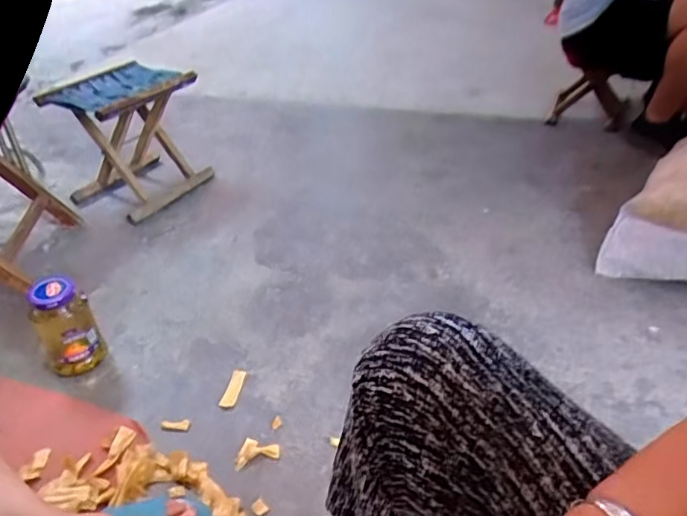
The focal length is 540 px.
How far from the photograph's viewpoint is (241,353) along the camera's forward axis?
40.35 inches

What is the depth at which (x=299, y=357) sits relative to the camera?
3.322ft

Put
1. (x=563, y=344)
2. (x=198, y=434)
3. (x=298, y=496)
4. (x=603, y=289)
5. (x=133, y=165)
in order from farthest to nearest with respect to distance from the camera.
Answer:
(x=133, y=165) > (x=603, y=289) > (x=563, y=344) > (x=198, y=434) > (x=298, y=496)

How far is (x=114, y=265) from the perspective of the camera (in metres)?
1.258

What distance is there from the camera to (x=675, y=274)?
118.7cm

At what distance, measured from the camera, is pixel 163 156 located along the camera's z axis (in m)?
1.691

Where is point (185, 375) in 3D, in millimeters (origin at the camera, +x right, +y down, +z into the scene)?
(-288, 215, 986)

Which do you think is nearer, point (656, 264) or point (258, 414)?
point (258, 414)

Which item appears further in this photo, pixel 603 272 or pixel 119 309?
pixel 603 272

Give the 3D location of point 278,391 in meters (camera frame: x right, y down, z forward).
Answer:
(-0.115, 0.235, 0.947)

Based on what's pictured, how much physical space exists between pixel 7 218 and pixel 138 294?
23.19 inches

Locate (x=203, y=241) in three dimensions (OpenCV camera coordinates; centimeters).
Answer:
(-35.3, -4.0, 135.4)

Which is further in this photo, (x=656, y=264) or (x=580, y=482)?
(x=656, y=264)

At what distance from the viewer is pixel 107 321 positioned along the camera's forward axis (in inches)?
43.98

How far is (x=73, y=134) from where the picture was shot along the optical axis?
1.869 metres

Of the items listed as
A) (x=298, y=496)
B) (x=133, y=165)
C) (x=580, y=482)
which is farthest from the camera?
(x=133, y=165)

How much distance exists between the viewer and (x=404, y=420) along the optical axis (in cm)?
35.0

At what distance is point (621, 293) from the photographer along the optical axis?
1.203 m

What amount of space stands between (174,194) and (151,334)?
0.506m

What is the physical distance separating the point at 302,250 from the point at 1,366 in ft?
2.125

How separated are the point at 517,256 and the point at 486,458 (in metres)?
1.078

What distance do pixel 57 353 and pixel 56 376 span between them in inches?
2.90

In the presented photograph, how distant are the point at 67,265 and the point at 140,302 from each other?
0.294 m
